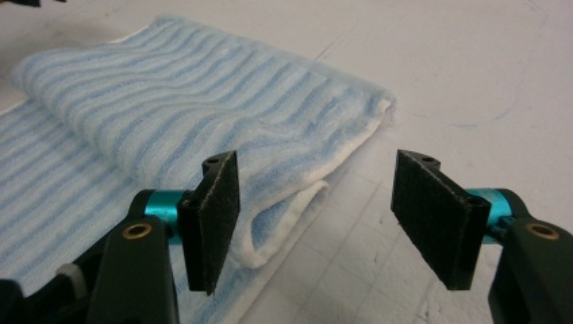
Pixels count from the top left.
[request] How much extra depth does the spot at pixel <483, 145> have over the spot at pixel <556, 234>? Use a full sentence.
[reply] The depth of the spot at pixel <483, 145> minus the depth of the spot at pixel <556, 234> comes out to 10.0 cm.
[request] From the camera, how far is the spot at pixel <334, 43>? Use a full sentence.
[reply] The distance between the lens and the spot at pixel <334, 43> is 24.0 cm.
[request] Please tell me whether the spot at pixel <243, 161> or the spot at pixel <556, 54> is farther from the camera. Use a full sentence.
[reply] Between the spot at pixel <243, 161> and the spot at pixel <556, 54>, the one lying at greater depth is the spot at pixel <556, 54>.
[request] Of the two, the spot at pixel <115, 80> and the spot at pixel <475, 263>, which one is farther back? Use a full sentence.
[reply] In terms of distance to the camera, between the spot at pixel <115, 80> and the spot at pixel <475, 263> the larger belongs to the spot at pixel <115, 80>.
[request] If you measured straight from the spot at pixel <556, 54> to the spot at pixel <115, 80> with a ruler, what would you get? Use a full sentence.
[reply] Between the spot at pixel <556, 54> and the spot at pixel <115, 80>, the distance is 31.0 cm.
[request] What's the distance between the spot at pixel <334, 43> and the spot at pixel <243, 161>? Use a full sentence.
[reply] The actual distance between the spot at pixel <334, 43> and the spot at pixel <243, 161> is close to 15.5 cm.
